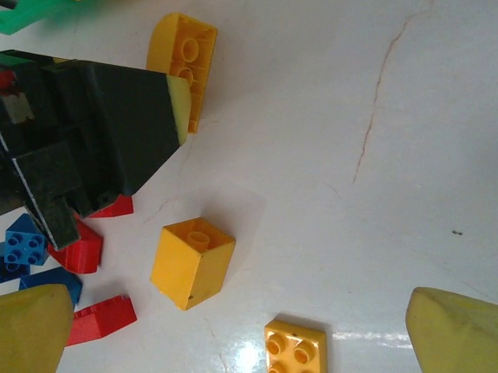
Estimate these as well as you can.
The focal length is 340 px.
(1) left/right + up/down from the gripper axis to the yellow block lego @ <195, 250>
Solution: Shift 2.3 cm to the left and 4.1 cm down.
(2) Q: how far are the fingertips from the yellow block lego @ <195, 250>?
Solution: Around 8.9 cm, I'd say.
